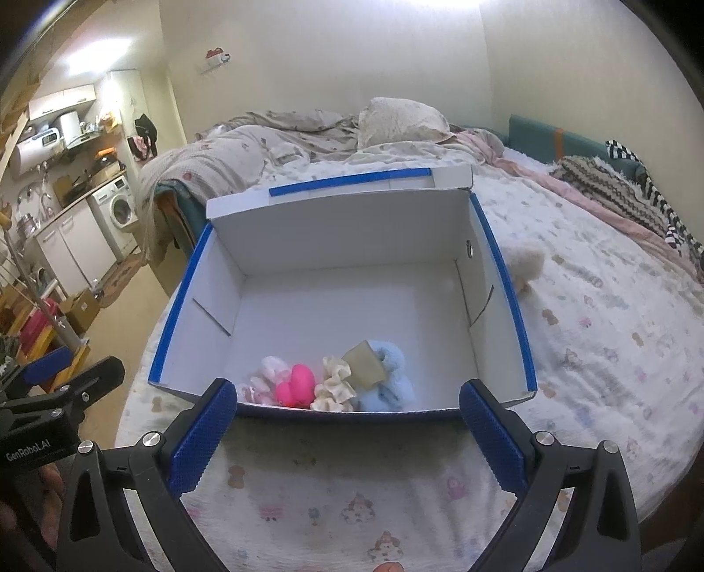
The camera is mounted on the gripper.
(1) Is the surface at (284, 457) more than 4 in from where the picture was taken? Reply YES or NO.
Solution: YES
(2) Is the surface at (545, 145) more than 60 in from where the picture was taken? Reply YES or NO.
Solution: NO
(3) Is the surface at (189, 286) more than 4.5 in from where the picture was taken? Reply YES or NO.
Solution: YES
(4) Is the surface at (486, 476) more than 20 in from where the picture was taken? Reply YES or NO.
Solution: NO
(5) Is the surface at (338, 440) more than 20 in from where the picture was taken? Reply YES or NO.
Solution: NO
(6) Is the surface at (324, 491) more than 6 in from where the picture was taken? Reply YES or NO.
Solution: YES
